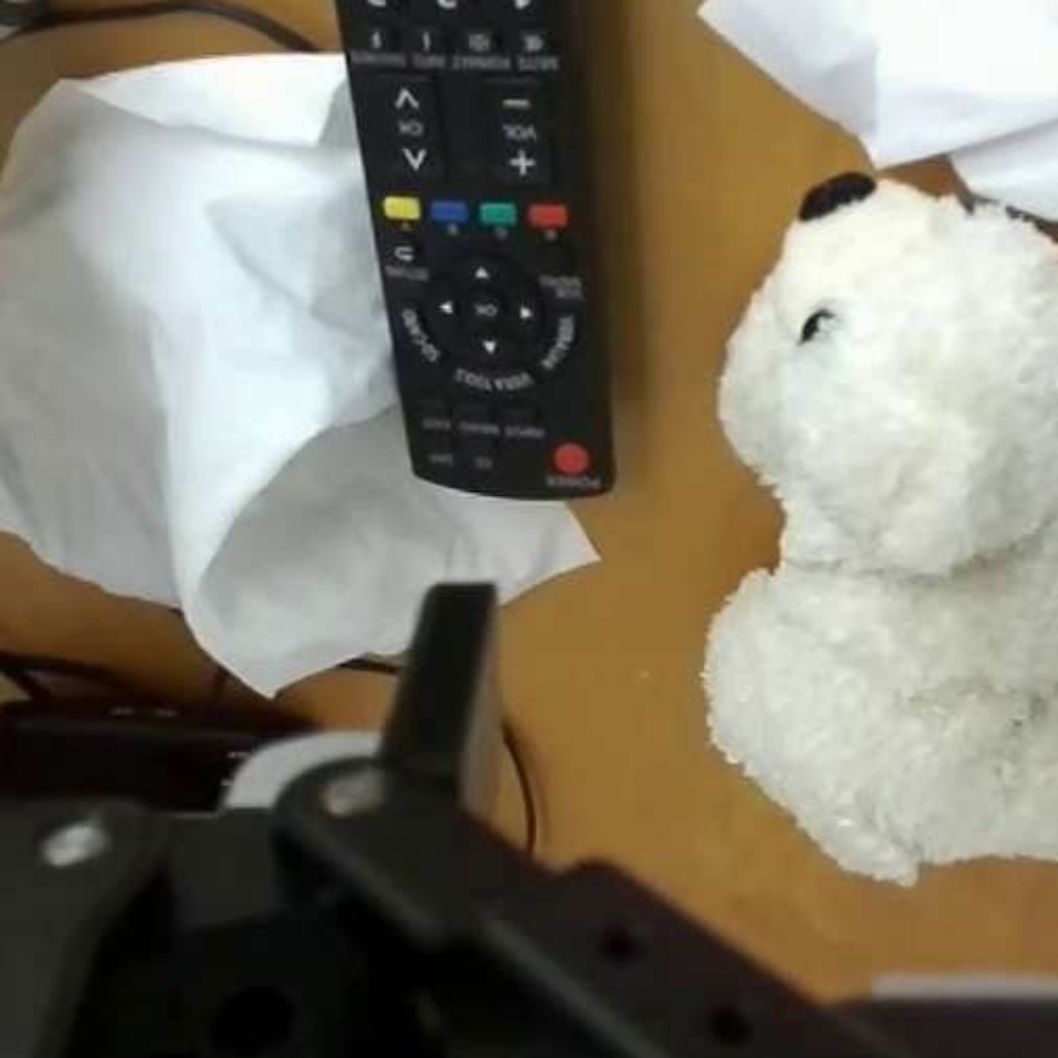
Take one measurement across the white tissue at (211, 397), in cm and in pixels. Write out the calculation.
Real size ~ 15.3 cm
Edge pixels: (52, 88), (345, 656)
Size in pixels = sqrt((345 - 52)**2 + (656 - 88)**2) = 639 px
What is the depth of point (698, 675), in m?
0.42
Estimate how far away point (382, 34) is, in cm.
30.3
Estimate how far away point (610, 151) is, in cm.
33.5
